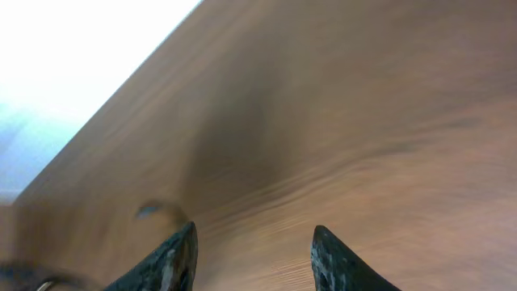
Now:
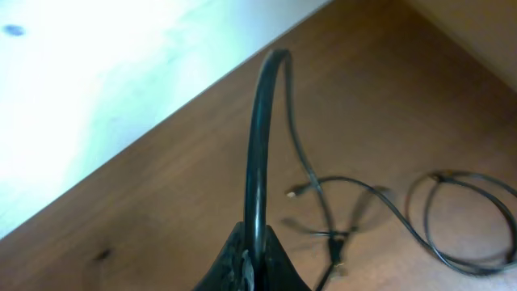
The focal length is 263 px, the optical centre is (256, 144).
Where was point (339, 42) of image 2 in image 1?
out of view
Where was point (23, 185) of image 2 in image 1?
[47, 91]
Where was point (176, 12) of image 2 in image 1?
out of view
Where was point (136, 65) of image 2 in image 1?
out of view
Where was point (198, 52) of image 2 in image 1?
out of view
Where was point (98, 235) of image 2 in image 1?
[120, 150]
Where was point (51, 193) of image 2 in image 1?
[82, 107]
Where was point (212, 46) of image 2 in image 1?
out of view
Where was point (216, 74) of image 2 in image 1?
out of view
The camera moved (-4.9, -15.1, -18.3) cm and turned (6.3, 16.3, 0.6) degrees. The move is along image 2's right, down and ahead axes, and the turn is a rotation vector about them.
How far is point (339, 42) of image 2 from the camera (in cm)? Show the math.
Match in image 1: out of view, so can't triangulate
Depth ≈ 56.2 cm
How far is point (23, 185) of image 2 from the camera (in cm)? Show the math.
Match in image 1: (47, 91)
Lens distortion: small
Without the rotation = (47, 91) rotated by (-6.3, -16.3, -0.6) degrees = (-110, 111)
Shift in x = -110 − 23 = -133 px
Pixels from centre = -110 − 256 = -366 px
Depth = (focal length × move right − pixels from centre × move ahead) / shift = (263 × (-4.9) − (-366) × (-18.3)) / (-133) = (-1288.7 − 6697.8) / (-133) = -7986.5 / (-133) = 60.0 cm
